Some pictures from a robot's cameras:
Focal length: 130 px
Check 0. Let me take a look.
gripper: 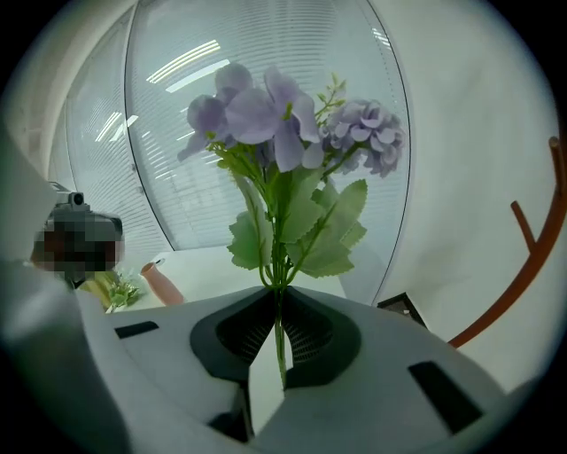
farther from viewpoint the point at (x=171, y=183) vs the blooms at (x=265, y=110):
point at (x=171, y=183)
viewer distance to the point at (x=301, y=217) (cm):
9
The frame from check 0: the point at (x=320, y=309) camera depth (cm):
7
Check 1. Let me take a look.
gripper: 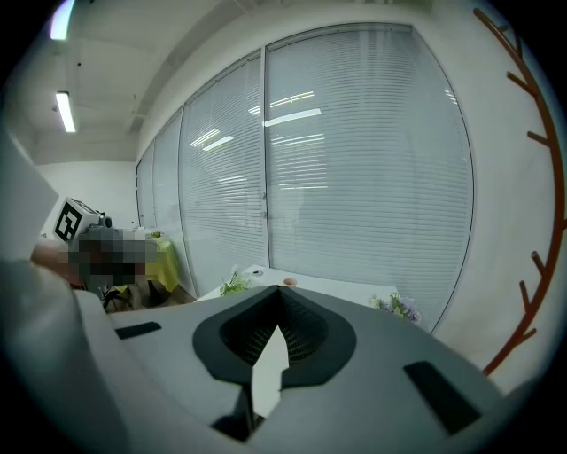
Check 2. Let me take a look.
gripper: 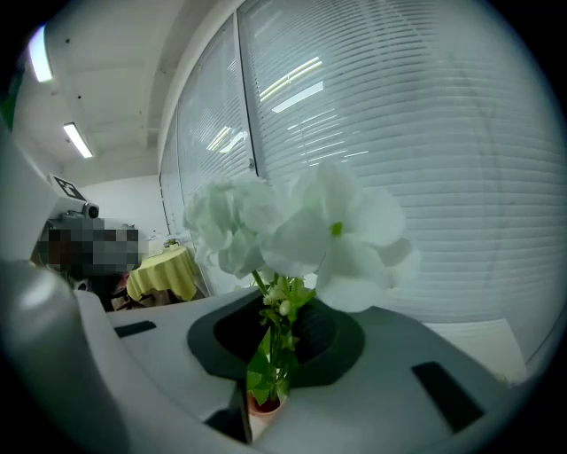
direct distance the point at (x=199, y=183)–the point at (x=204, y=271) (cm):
91
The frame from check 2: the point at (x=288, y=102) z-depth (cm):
28
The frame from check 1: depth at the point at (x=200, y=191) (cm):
100
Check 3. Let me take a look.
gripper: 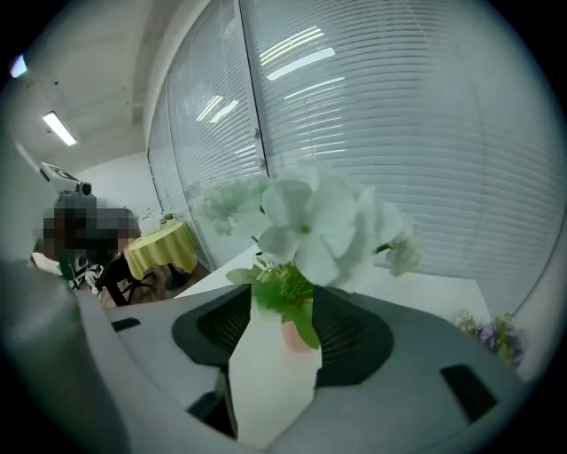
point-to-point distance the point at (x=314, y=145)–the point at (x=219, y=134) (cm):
46
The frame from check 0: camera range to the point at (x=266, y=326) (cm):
9
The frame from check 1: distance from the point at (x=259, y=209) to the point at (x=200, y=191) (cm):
62
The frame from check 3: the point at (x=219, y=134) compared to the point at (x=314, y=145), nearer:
point at (x=314, y=145)
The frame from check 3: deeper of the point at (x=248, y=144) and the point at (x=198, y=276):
point at (x=198, y=276)
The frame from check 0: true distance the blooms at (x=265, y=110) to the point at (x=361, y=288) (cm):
87
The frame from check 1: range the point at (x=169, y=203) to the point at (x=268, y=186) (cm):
142
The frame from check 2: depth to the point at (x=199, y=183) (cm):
73
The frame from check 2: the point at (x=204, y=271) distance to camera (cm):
119
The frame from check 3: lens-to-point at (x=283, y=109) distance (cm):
33
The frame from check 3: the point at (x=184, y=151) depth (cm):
80
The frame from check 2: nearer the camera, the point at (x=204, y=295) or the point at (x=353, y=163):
point at (x=353, y=163)
